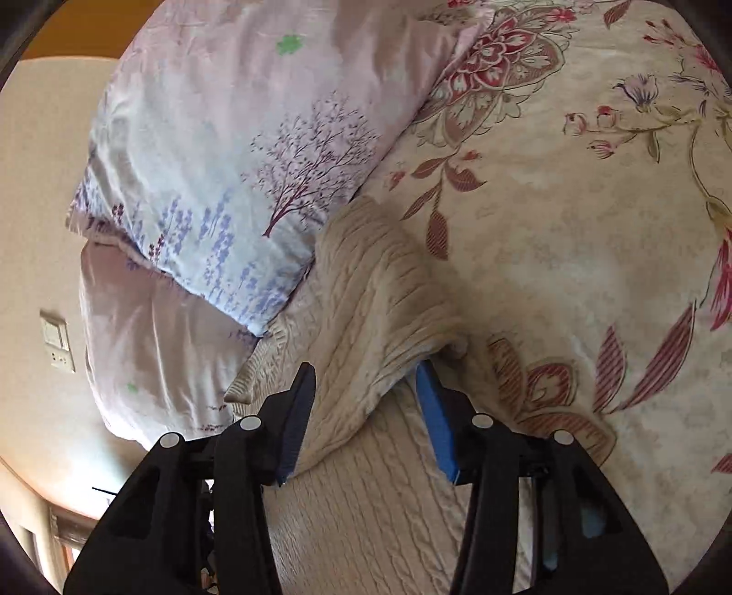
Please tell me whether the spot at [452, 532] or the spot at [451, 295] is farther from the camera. The spot at [451, 295]
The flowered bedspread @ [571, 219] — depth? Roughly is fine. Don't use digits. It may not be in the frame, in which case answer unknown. Four inches
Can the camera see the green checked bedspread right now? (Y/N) N
